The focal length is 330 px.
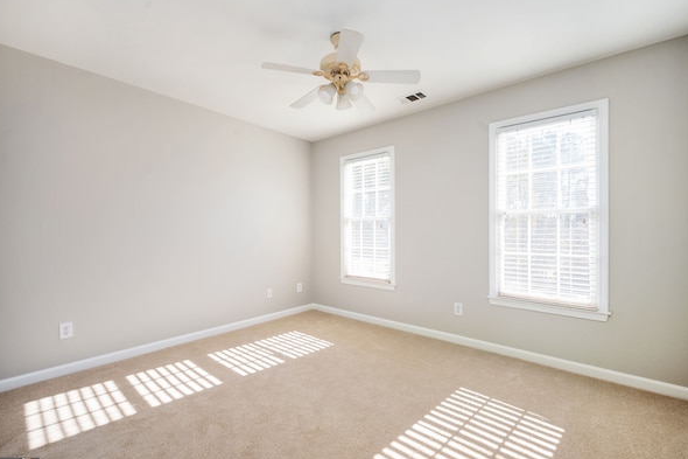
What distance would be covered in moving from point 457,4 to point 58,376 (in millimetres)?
3989

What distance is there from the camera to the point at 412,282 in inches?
153

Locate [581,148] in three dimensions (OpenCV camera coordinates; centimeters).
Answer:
(196, -66, 279)

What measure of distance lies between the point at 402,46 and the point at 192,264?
9.54 feet

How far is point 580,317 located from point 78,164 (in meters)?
4.39

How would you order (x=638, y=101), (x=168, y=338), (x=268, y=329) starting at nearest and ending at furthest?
(x=638, y=101)
(x=168, y=338)
(x=268, y=329)

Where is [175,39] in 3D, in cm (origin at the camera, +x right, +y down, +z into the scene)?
(-120, -135, 236)

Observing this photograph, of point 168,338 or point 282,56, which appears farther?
point 168,338

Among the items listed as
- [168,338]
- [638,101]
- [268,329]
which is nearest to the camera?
[638,101]

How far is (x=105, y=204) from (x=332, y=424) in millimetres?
2645

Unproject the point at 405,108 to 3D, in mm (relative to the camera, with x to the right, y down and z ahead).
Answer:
(671, -1330, 3685)

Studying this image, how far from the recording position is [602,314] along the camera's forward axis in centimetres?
267

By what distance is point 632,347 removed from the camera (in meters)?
2.57

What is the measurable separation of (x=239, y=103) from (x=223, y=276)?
1.93 metres

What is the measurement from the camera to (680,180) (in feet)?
7.89

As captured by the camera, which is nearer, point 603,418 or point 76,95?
point 603,418

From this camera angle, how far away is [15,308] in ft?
8.07

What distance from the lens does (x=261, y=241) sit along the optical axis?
4.30 meters

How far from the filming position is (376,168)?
168 inches

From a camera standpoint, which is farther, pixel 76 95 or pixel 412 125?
pixel 412 125

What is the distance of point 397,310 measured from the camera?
13.2ft

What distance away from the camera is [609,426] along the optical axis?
2.04m

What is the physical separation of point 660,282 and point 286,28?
10.6 feet
